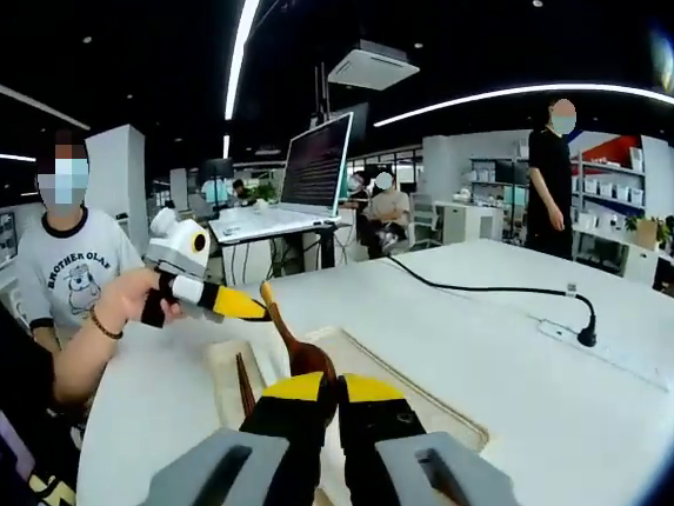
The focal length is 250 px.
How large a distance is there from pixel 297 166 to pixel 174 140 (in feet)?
17.557

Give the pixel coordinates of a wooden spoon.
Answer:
(295, 346)

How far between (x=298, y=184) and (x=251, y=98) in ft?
13.253

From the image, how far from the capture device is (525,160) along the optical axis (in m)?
3.529

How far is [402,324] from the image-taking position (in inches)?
13.10

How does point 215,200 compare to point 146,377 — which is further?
point 215,200

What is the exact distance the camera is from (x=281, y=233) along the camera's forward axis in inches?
18.63

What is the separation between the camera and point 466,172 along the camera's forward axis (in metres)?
4.639

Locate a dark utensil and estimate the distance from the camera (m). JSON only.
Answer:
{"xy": [246, 388], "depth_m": 0.209}

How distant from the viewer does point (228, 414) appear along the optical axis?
0.572ft

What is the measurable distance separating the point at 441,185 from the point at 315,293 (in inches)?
206.56

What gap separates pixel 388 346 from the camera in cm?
28.3

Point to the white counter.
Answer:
(572,404)

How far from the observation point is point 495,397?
0.175 m

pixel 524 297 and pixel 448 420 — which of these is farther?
pixel 524 297

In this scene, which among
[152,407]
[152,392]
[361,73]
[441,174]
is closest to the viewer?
[152,407]

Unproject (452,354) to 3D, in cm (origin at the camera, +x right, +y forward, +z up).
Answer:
(13.7, 25.4, -11.9)

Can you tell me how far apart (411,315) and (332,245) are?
0.422 meters

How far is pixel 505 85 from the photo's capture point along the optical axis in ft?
7.715

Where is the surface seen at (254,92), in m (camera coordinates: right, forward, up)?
(-1.343, 3.332, 2.668)

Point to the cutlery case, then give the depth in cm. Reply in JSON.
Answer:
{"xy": [432, 406], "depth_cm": 18.2}
